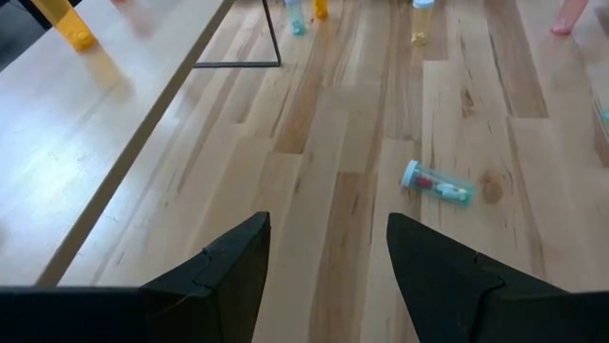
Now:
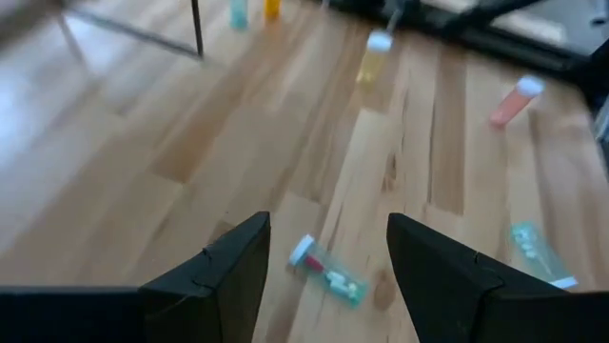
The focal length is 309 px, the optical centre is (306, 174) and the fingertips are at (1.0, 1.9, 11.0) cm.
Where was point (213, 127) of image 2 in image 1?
[309, 110]
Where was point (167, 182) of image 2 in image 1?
[289, 156]
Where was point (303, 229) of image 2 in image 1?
[405, 160]
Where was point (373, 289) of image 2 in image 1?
[481, 189]
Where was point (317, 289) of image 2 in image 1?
[432, 198]
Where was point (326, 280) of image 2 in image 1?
[437, 192]
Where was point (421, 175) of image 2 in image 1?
[496, 96]
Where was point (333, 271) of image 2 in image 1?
[442, 181]
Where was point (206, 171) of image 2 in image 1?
[314, 141]
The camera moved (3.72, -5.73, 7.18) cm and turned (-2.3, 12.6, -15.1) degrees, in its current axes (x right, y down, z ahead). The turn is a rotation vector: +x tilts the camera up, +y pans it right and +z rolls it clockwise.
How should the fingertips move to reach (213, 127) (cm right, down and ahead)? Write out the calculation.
Same point in image 1: (309, 110)
Lens distortion: small
Without the rotation = (309, 110) rotated by (2.3, -12.6, 15.1) degrees = (259, 90)
Parallax in x = 259 − 213 = 46 px
Pixels from centre = 259 − 306 = -47 px
Depth = (focal length × move right − pixels from centre × move ahead) / parallax = (309 × 3.72 − (-47) × 7.18) / 46 = (1149.48 − (-337.46)) / 46 = 1486.94 / 46 = 32.3 cm
Right of the camera = (x − centre x) × depth / focal length = (213 − 306) × 32.3 / 309 = -9.7 cm
Down from the camera = (y − centre y) × depth / focal length = (127 − 174) × 32.3 / 309 = -4.9 cm
From the fingertips = (right, down, depth) − fingertips = (-9.7, -4.9, 32.3) − (1.0, 1.9, 11.0) = (-10.7, -6.8, 21.3) cm
If I closed now, would that point be between the fingertips? no
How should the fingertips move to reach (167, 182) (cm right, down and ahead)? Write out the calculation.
Same point in image 1: (289, 156)
Lens distortion: small
Without the rotation = (289, 156) rotated by (2.3, -12.6, 15.1) degrees = (227, 130)
Parallax in x = 227 − 167 = 60 px
Pixels from centre = 227 − 306 = -79 px
Depth = (focal length × move right − pixels from centre × move ahead) / parallax = (309 × 3.72 − (-79) × 7.18) / 60 = (1149.48 − (-567.22)) / 60 = 1716.7 / 60 = 28.6 cm
Right of the camera = (x − centre x) × depth / focal length = (167 − 306) × 28.6 / 309 = -12.9 cm
Down from the camera = (y − centre y) × depth / focal length = (182 − 174) × 28.6 / 309 = 0.7 cm
From the fingertips = (right, down, depth) − fingertips = (-12.9, 0.7, 28.6) − (1.0, 1.9, 11.0) = (-13.9, -1.2, 17.6) cm
If I closed now, would that point be between the fingertips? no
